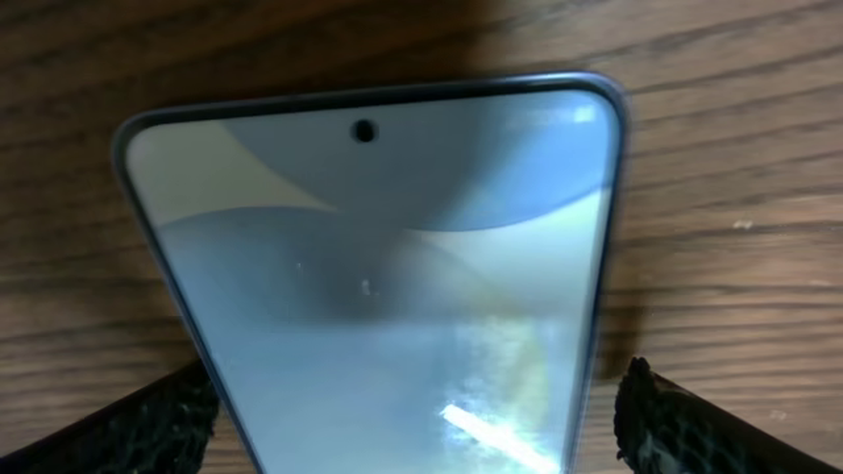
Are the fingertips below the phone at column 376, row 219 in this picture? yes
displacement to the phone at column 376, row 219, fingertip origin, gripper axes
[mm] 7mm to the left, 44mm up, 6mm back
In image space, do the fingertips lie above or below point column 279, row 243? below
